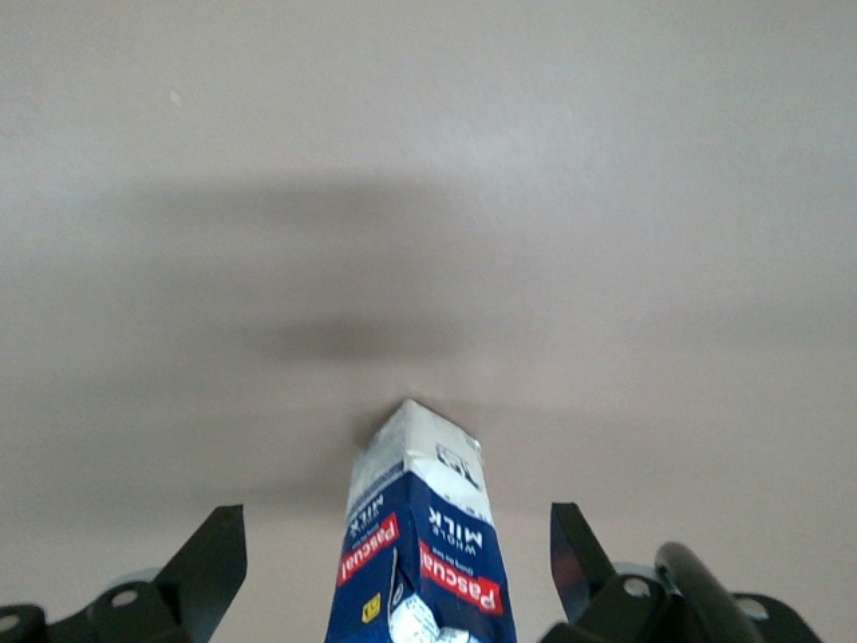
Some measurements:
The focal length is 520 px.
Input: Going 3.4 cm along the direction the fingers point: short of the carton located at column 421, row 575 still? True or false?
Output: True
